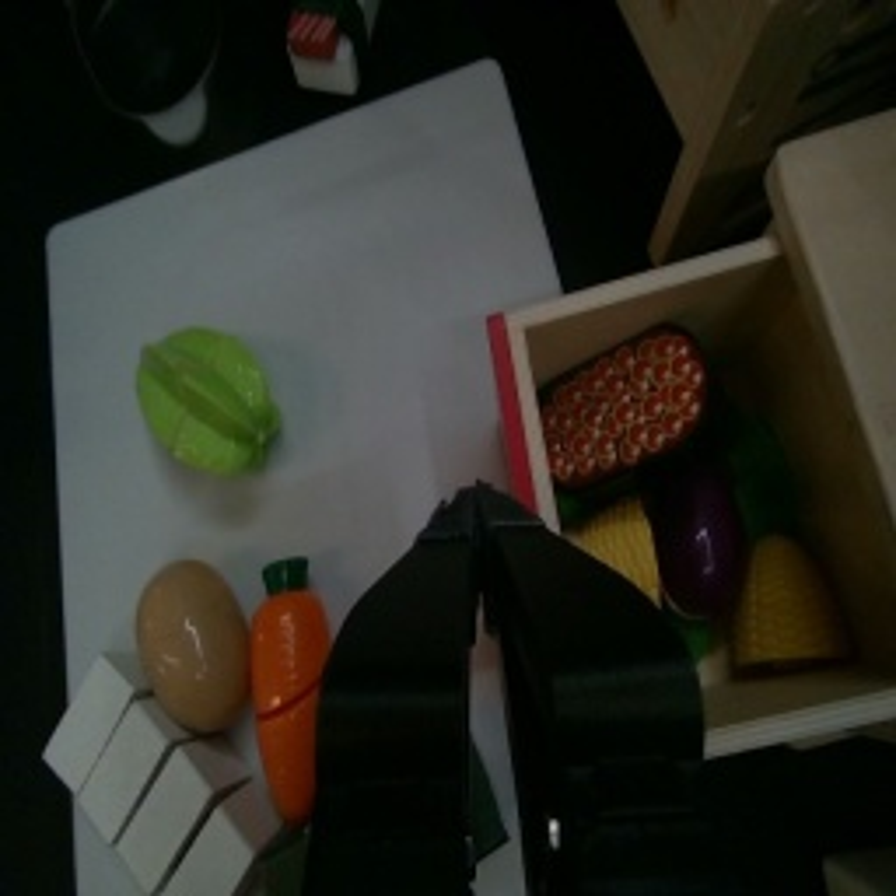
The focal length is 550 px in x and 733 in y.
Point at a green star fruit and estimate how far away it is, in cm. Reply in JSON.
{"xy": [208, 397], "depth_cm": 24.5}
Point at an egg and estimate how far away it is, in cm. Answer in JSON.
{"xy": [187, 642], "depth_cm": 22.7}
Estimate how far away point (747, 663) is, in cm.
21.5
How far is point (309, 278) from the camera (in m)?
0.30
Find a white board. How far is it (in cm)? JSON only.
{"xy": [313, 246], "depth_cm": 30.4}
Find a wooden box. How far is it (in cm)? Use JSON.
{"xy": [841, 194], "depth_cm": 16.7}
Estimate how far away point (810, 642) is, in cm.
20.0
